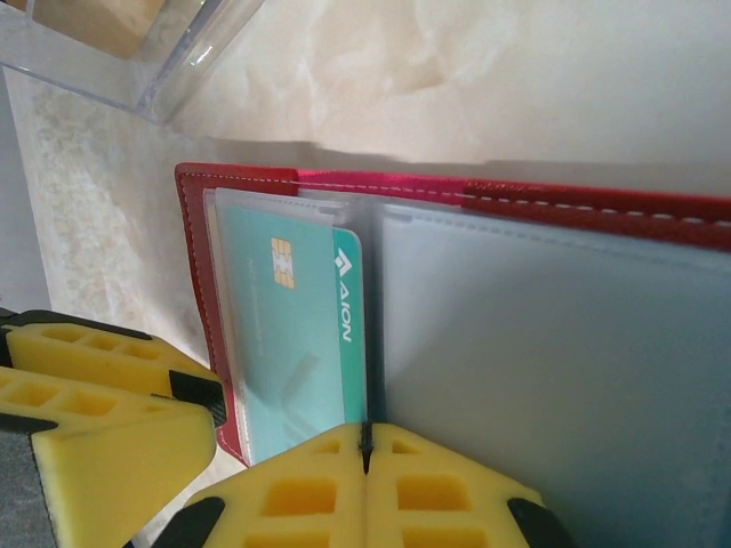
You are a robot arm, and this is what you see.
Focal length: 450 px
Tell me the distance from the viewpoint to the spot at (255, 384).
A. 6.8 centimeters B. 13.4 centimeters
B. 13.4 centimeters
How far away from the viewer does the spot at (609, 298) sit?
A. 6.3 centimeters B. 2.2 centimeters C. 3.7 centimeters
A. 6.3 centimeters
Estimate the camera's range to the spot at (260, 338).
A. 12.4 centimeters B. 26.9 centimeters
A. 12.4 centimeters
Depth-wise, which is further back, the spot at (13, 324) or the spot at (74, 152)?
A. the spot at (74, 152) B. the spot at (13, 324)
A. the spot at (74, 152)
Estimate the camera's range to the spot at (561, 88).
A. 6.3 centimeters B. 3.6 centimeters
A. 6.3 centimeters
